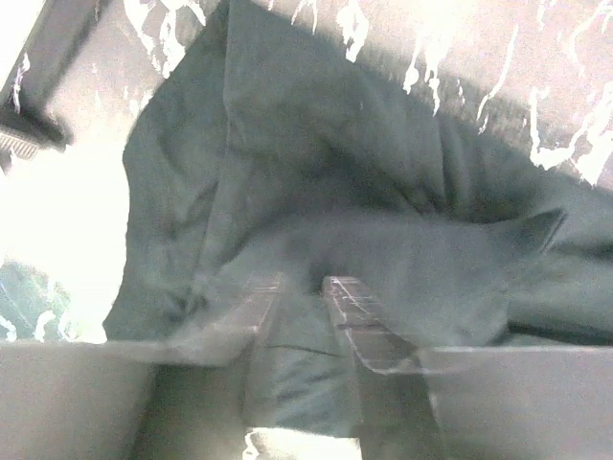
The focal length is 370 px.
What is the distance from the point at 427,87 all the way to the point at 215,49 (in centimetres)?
13.3

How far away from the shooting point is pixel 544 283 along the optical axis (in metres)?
0.29

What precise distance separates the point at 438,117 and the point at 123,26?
0.657 ft

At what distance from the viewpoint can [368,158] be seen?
0.872ft

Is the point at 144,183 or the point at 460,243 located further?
the point at 460,243

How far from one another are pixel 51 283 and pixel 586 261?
0.39m

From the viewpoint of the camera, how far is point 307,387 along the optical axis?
0.31 metres

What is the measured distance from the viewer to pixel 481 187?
256 mm

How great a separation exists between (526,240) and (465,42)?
5.87 inches

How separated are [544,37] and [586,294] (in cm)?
18.9

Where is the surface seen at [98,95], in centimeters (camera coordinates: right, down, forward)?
(-13.0, -8.6, 23.0)

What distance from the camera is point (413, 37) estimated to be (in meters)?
0.23

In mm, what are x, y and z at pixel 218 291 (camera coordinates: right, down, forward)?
(-67, 44, 280)

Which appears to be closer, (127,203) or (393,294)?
(127,203)

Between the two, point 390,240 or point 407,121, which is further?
point 390,240

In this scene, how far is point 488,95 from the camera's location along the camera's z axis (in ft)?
0.78

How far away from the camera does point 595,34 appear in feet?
0.74

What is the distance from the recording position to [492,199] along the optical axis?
260mm

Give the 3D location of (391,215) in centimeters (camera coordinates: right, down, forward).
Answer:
(6.2, -1.4, 28.0)

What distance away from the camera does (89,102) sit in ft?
0.76

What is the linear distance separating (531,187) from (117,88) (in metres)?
0.28
